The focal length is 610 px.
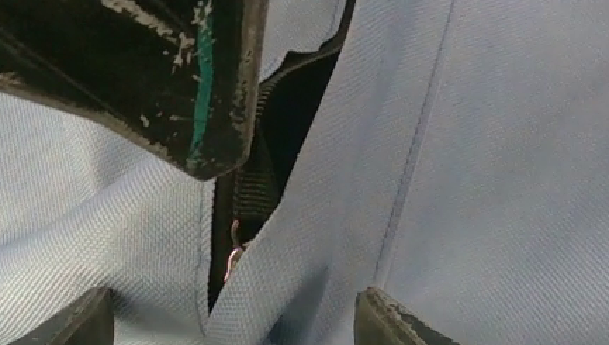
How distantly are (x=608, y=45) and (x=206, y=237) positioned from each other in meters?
0.137

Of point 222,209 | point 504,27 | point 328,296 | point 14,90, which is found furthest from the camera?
point 504,27

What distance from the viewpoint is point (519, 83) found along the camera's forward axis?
0.647 feet

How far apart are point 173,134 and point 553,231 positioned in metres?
0.126

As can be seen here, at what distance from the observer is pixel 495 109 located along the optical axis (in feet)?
0.641

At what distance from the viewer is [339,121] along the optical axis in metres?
0.172

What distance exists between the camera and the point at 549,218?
18.7 centimetres

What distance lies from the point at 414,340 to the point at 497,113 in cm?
10.8

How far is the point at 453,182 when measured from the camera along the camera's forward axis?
0.190 metres

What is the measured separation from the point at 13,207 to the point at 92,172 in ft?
0.099

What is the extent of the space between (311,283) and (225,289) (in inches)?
1.09

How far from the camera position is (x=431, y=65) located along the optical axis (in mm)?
192

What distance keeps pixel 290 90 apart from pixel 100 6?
3.56 inches

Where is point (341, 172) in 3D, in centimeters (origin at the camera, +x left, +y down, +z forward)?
(-1.0, 0.0, 17.3)

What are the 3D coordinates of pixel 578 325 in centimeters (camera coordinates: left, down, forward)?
(-7.7, 4.4, 17.6)

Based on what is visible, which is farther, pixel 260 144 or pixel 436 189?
pixel 436 189

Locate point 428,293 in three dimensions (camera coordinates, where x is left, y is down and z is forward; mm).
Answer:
(-37, 37, 186)

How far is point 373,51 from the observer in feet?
0.591

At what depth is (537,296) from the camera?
181 mm

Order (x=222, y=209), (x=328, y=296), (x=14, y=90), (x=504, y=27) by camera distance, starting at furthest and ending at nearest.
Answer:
1. (x=504, y=27)
2. (x=328, y=296)
3. (x=222, y=209)
4. (x=14, y=90)

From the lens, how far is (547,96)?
0.645ft

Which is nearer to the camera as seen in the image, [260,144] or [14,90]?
[14,90]

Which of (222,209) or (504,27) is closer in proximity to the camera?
(222,209)
